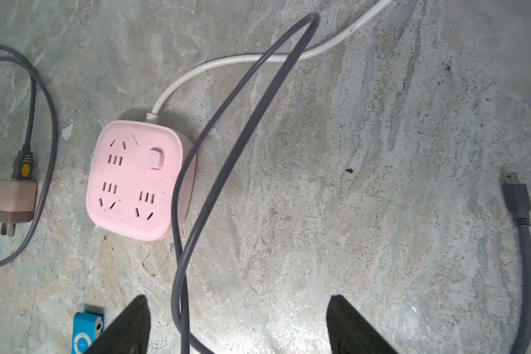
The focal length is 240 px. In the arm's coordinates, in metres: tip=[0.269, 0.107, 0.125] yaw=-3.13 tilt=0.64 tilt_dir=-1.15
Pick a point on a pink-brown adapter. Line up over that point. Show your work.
Pink-brown adapter: at (11, 200)
Going straight down, the gripper lands at: (276, 251)
Offset right in the image ≈ -0.296 m
Offset up in the image ≈ 0.040 m
Image right, in the arm's axes = (cos(yaw), sin(yaw)) = (cos(-3.13), sin(-3.13)) = (-1.000, -0.012)
Image up, in the arm's axes = (-sin(yaw), cos(yaw)) = (0.012, -1.000)
Move = offset right × image right + offset up × image up = -0.296 × (-1.000, -0.012) + 0.040 × (0.012, -1.000) = (0.296, -0.036) m
Target = tip + move = (0.269, 0.107) + (0.296, -0.036) = (0.565, 0.071) m
Distance to move = √(0.296² + (-0.036)²) = 0.298 m
Lined up to begin with (within 0.02 m)? 0.298 ≥ 0.02, so no
